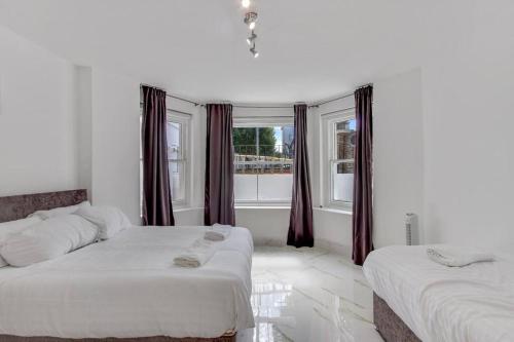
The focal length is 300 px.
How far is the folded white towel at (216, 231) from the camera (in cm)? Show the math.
Edge pixels: (204, 232), (230, 232)
Real size ≈ 23.4 cm
Size in the image = 230 − 204 = 26 px
Depth = focal length × real size ÷ size in the image = 300 × 23.4 ÷ 26 = 270.0 cm
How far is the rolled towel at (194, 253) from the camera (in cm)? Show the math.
Edge pixels: (179, 267), (214, 242)
Real size ≈ 29.5 cm
Size in the image = √((214 − 179)² + (267 − 242)²) = 43 px
Depth = focal length × real size ÷ size in the image = 300 × 29.5 ÷ 43 = 205.8 cm
